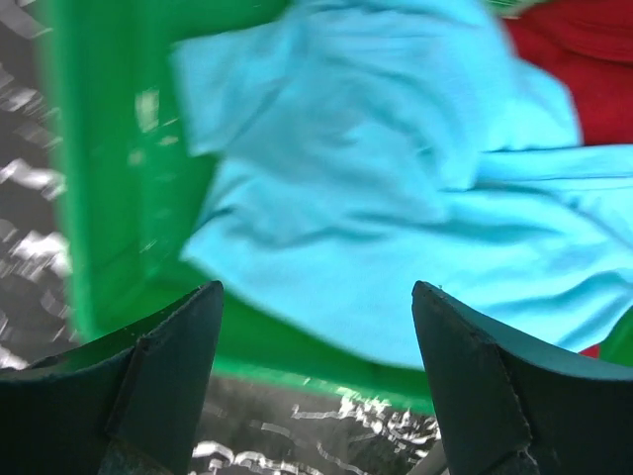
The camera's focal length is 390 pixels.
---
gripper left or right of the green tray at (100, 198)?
Right.
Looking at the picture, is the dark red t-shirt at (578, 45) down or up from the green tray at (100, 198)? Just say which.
Up.
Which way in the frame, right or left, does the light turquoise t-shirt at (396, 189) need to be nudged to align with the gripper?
Left.
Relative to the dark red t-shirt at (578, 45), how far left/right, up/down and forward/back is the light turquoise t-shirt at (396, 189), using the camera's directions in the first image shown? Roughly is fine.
Left by 8 cm / down by 7 cm / forward by 1 cm.
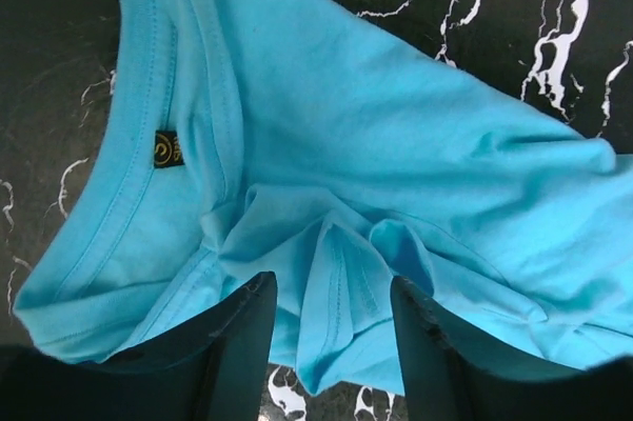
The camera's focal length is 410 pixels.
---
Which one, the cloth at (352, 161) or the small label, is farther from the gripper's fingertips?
The small label.
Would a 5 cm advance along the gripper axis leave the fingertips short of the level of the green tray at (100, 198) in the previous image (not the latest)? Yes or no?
Yes.
